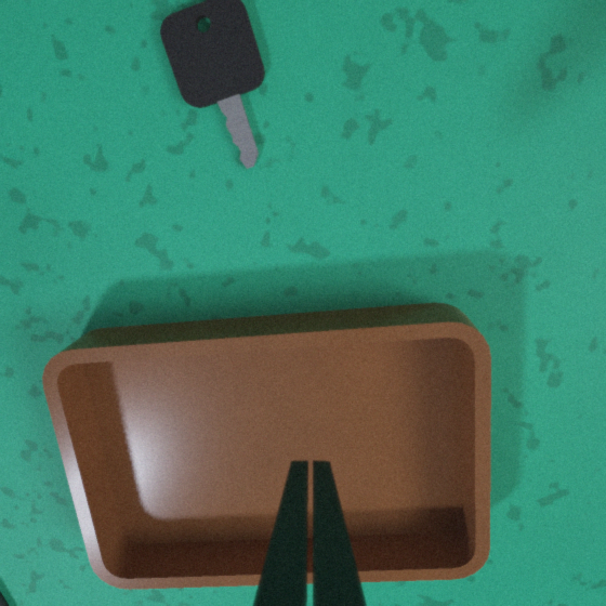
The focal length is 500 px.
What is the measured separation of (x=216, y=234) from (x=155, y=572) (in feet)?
0.367

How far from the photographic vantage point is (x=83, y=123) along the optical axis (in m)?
0.140

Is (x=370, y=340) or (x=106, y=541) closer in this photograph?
(x=370, y=340)

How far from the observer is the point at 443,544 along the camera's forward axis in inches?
6.39

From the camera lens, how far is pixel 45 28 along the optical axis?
0.133 m

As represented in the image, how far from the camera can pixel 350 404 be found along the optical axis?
156 mm

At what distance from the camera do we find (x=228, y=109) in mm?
134

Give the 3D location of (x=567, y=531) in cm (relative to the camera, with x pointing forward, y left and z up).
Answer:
(16.8, -8.9, -7.7)

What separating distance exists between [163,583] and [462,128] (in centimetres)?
16.5

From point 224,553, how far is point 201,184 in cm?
12.1

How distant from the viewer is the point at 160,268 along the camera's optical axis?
0.493ft

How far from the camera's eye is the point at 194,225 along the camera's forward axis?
0.146 metres

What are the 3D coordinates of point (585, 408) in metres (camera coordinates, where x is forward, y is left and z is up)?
(0.155, -0.088, -0.033)

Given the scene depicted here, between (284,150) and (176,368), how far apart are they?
0.241ft

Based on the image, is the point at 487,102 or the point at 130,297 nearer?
the point at 487,102

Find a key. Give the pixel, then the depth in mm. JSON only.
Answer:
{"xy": [216, 63], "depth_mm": 131}

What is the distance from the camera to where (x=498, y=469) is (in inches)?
6.41

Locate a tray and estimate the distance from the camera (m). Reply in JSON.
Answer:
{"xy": [238, 425], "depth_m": 0.160}
